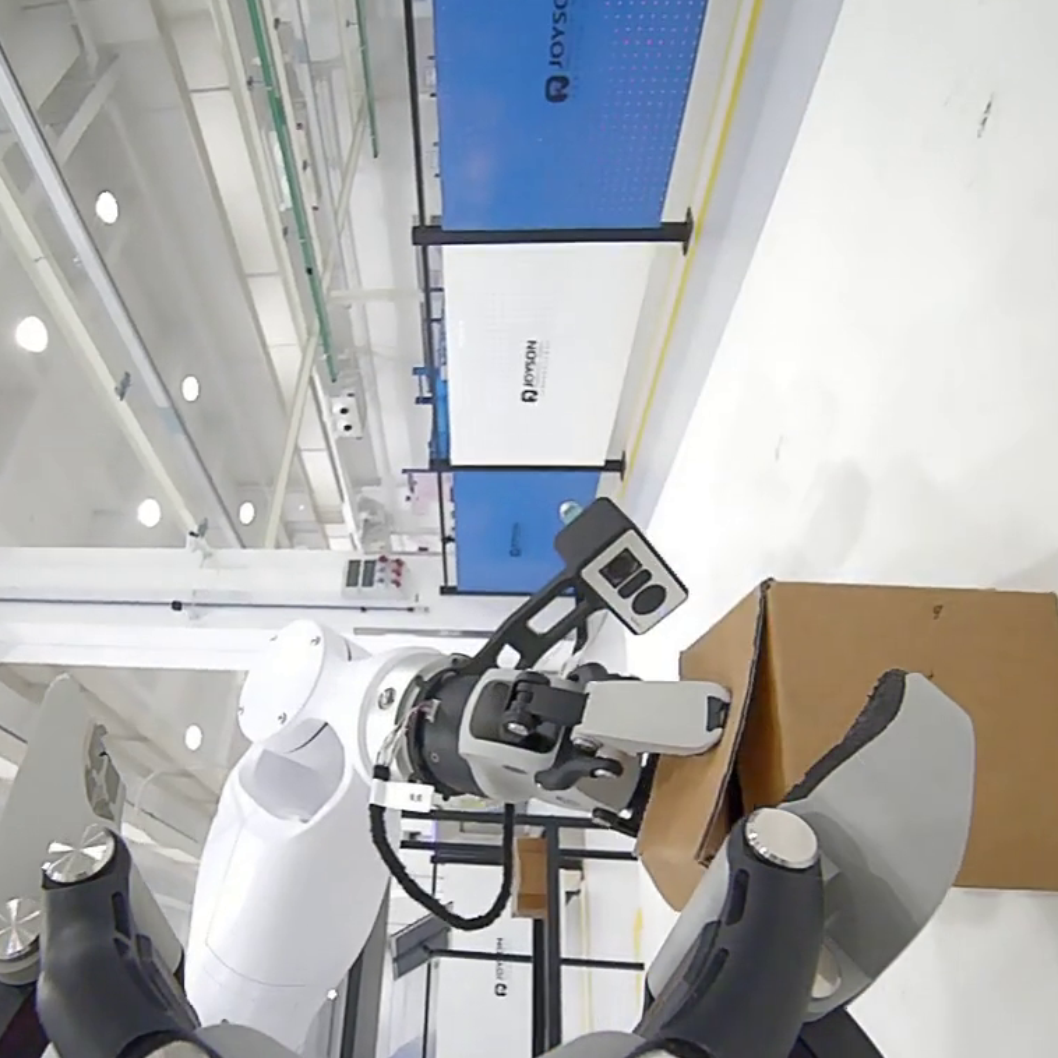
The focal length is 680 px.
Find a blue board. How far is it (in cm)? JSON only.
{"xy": [563, 31], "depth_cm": 202.2}
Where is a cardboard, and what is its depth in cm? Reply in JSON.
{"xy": [799, 656], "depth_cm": 17.7}
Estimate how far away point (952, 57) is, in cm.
21.7
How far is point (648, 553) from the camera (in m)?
0.304
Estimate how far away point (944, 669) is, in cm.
17.5
